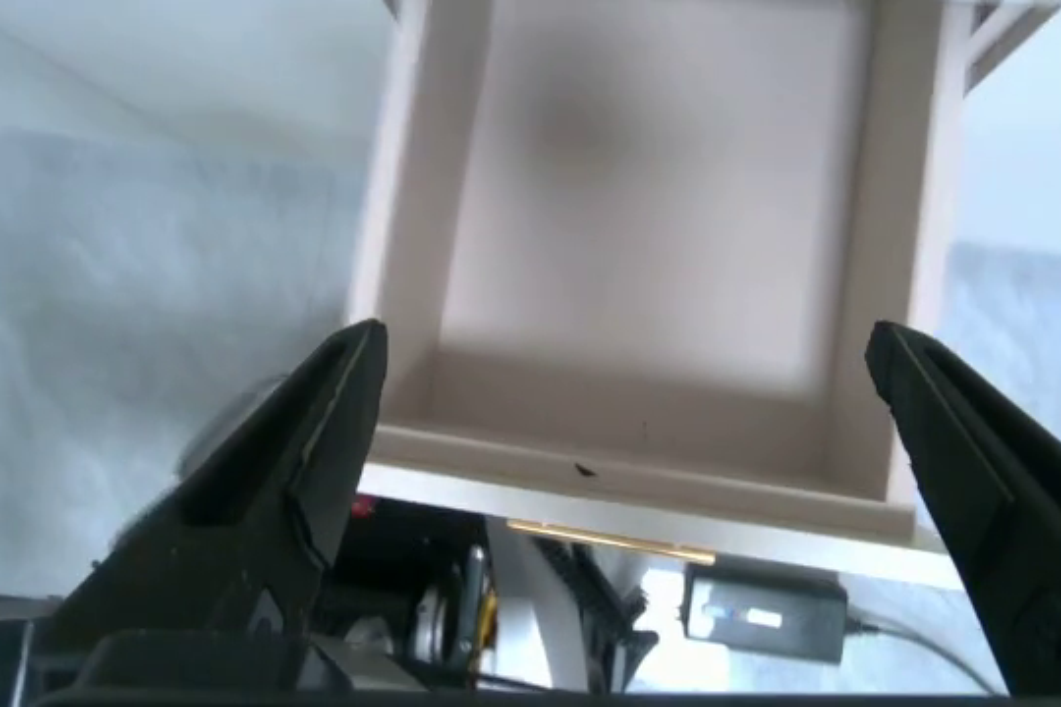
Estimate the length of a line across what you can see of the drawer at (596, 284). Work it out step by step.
Physical size ~ 36.0 cm
Endpoints: (355, 279), (938, 293)
Size in pixels = sqrt((938 - 355)**2 + (293 - 279)**2) = 583 px
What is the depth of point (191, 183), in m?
0.92
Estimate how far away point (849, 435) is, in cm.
45.5
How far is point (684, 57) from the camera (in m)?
0.53
